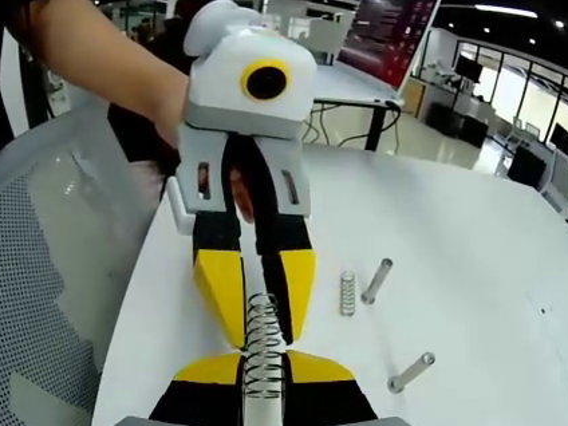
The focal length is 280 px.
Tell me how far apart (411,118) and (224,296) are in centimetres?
528.3

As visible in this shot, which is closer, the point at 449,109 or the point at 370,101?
the point at 370,101

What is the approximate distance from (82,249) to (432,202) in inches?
22.33

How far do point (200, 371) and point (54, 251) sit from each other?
211 mm

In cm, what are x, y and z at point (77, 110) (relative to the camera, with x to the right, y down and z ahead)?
(-22.1, -11.8, 23.5)

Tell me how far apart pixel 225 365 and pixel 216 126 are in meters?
0.132

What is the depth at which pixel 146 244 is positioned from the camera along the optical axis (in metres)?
0.306

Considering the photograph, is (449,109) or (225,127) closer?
(225,127)

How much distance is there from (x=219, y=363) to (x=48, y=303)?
196 mm

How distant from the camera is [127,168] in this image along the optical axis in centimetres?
32.7

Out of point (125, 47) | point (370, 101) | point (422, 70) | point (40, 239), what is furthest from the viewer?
point (422, 70)

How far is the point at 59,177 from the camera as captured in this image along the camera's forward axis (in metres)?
0.216

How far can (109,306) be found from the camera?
0.237 meters

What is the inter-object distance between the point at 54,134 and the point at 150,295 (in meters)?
0.196

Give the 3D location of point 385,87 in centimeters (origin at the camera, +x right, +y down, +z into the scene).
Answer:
(20.6, -25.0, 50.5)

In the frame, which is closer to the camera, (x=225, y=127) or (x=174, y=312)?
(x=225, y=127)

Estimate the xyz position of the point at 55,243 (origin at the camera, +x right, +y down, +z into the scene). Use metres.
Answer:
(-0.208, 0.025, 0.198)

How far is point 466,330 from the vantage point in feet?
0.870

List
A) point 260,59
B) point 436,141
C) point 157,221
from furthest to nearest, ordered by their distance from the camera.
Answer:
point 436,141
point 157,221
point 260,59

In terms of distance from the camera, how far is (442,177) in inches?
24.86

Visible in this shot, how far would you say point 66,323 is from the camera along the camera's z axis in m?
0.183

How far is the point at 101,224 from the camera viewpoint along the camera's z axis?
10.35 inches

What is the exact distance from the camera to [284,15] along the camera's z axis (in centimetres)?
465.1
